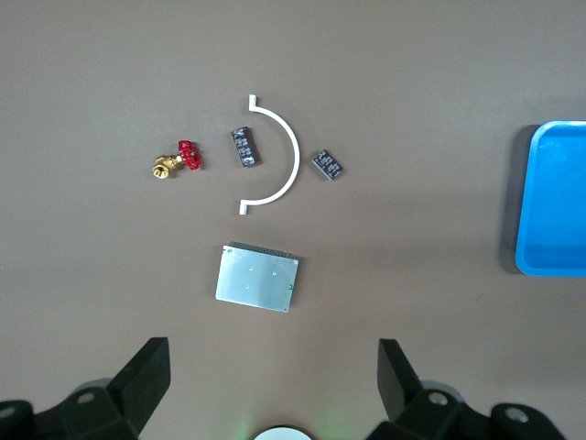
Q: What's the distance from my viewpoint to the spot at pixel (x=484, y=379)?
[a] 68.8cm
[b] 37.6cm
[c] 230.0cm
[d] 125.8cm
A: [a]
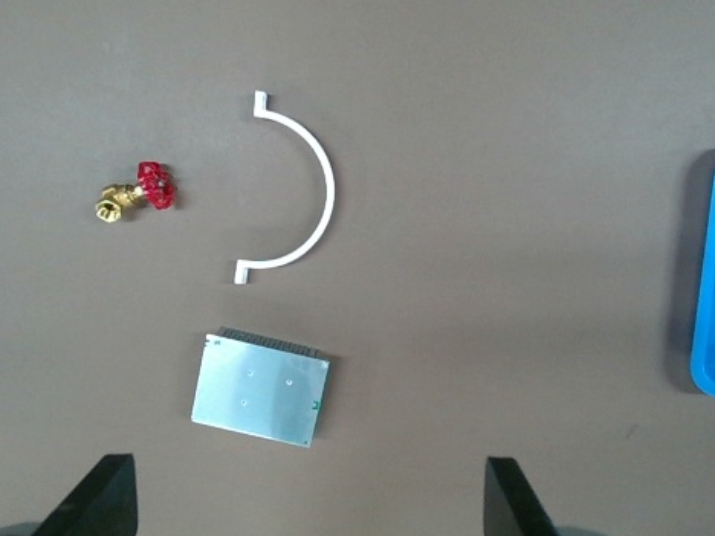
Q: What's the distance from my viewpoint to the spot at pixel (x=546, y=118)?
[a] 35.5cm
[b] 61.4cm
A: [b]
